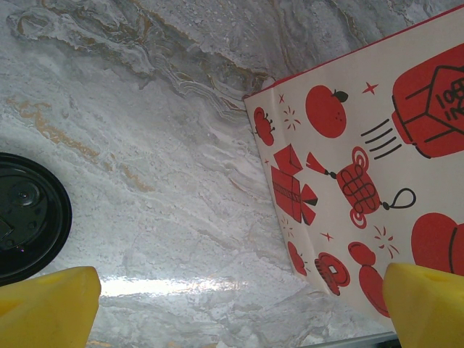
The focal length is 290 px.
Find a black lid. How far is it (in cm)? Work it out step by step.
Position in the image: (36, 217)
Endpoints: (35, 162), (35, 272)
Size in the image = 272 − 162 = 110 px
Actual size ≈ 7.8 cm
Distance = focal length × actual size ÷ size in the image = 290 × 7.8 ÷ 110 = 20.6 cm
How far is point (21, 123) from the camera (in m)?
0.209
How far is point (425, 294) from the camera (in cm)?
7.3
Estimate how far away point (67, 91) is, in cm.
22.1
